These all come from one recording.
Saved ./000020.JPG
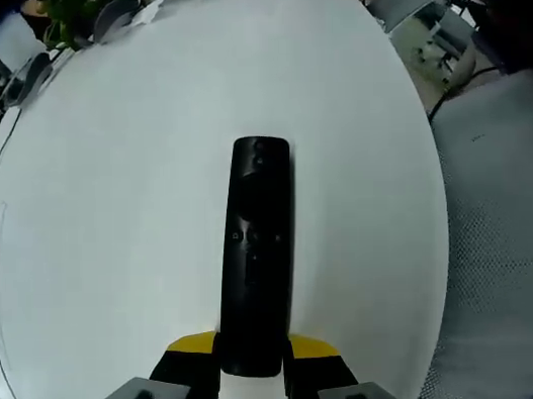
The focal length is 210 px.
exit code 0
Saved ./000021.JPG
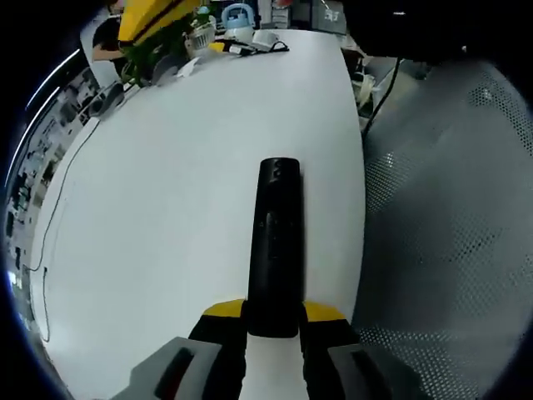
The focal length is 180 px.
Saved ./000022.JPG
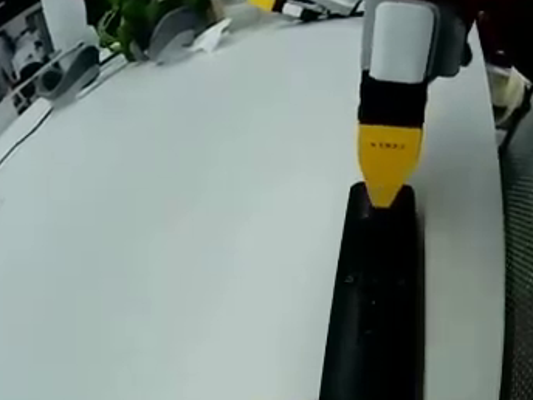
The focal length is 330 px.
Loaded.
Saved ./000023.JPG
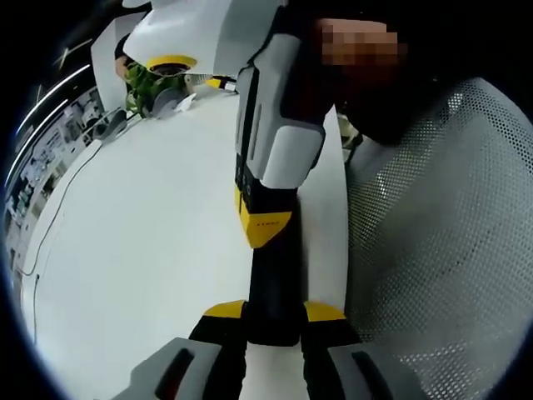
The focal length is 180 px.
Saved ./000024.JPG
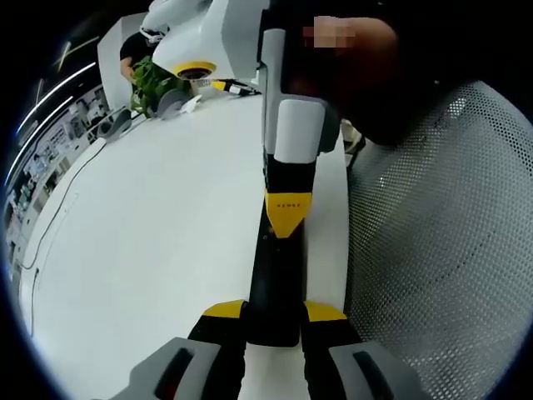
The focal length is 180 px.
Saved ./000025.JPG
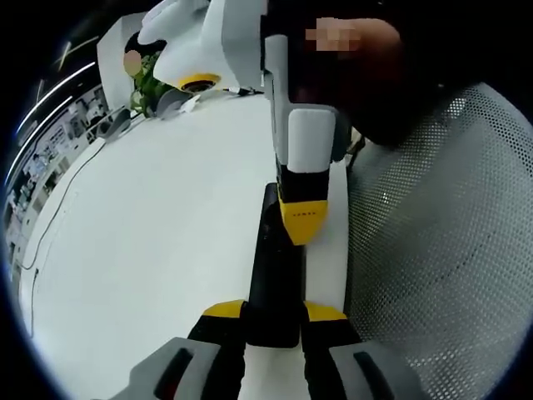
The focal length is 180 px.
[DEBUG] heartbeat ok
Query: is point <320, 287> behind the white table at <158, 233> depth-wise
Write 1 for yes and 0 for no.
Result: 0
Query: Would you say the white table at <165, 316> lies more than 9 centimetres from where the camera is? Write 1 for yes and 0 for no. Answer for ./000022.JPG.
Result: 1
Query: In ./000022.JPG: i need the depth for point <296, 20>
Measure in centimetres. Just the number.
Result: 53.6
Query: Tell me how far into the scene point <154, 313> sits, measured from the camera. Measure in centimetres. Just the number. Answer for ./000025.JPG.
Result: 10.9
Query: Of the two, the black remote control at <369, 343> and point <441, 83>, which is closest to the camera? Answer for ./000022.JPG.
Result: black remote control at <369, 343>
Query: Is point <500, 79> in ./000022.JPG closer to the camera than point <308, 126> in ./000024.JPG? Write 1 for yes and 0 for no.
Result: 0
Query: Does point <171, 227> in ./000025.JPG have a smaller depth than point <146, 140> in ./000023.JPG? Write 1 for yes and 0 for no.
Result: 1
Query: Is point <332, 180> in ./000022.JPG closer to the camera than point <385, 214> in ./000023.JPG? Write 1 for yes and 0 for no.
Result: 0
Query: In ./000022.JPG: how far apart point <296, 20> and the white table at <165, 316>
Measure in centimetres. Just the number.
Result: 54.3
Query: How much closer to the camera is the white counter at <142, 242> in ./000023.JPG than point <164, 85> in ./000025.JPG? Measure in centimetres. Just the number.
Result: 20.7
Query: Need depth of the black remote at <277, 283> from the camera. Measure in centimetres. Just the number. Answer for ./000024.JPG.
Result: 11.2
